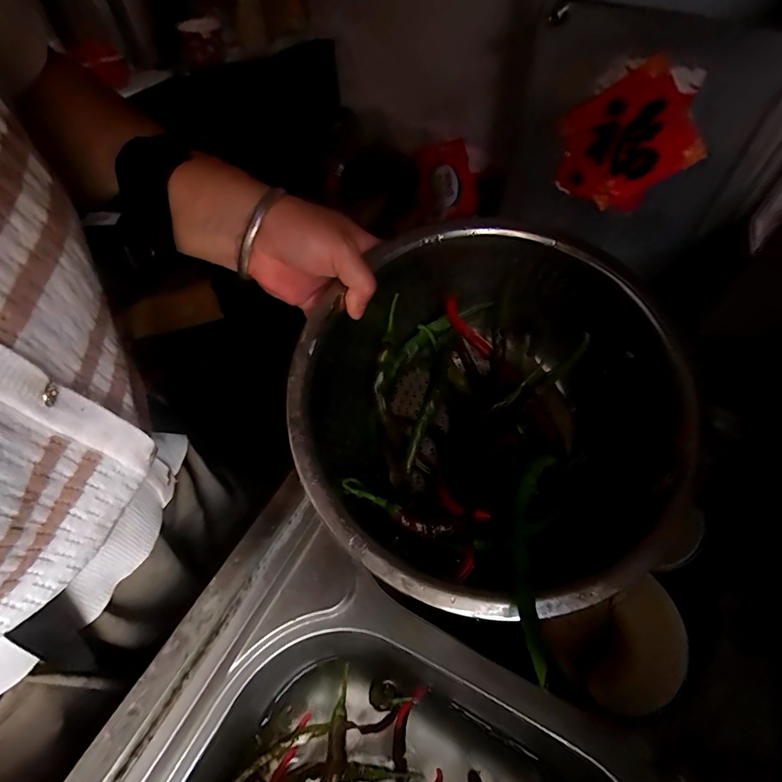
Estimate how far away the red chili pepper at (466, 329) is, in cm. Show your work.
Endpoints: (446, 300), (490, 357)
Real size: about 5.7 cm
Apparent size = sqrt((490 - 446)^2 + (357 - 300)^2) = 72 px
Focal length: about 430 px
Distance from the camera = focal length * real size / apparent size = 430 * 5.7 / 72 = 34.0 cm
